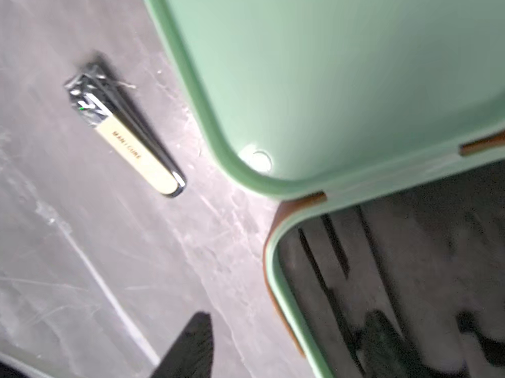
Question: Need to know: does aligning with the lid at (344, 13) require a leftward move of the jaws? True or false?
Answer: False

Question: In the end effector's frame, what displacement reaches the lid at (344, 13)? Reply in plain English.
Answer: Move 2.3cm right, 7.3cm up and 4.9cm forward.

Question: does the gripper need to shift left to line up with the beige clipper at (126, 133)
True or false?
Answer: True

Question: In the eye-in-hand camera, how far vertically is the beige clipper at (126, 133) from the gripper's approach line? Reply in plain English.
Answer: Should be 3.2cm up.

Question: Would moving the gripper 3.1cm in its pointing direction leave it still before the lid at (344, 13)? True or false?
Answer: True

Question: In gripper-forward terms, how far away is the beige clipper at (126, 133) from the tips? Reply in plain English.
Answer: I'd say 5.5cm.

